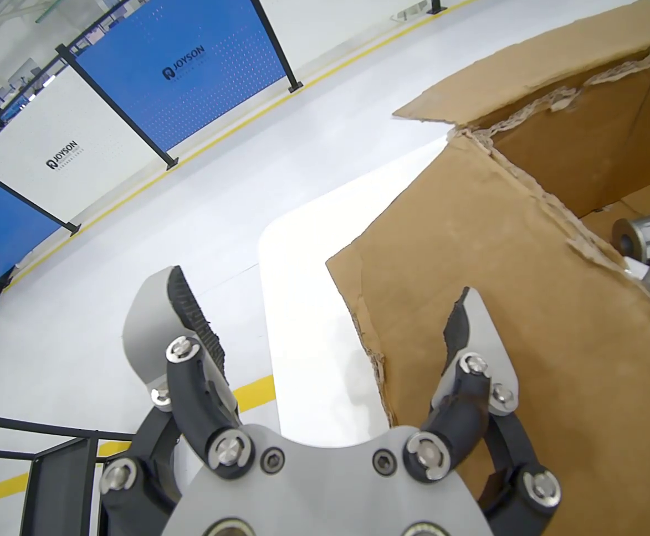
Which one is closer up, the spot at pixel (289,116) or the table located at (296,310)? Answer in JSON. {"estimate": "table located at (296,310)"}
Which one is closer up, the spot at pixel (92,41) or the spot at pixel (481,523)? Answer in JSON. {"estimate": "spot at pixel (481,523)"}
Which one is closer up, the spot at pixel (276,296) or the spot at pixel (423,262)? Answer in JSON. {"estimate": "spot at pixel (423,262)"}
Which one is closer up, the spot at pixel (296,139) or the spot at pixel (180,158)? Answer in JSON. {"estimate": "spot at pixel (296,139)"}
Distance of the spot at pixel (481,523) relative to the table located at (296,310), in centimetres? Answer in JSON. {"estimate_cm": 28.3}
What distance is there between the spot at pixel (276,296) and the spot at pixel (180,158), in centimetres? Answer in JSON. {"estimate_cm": 288.9}
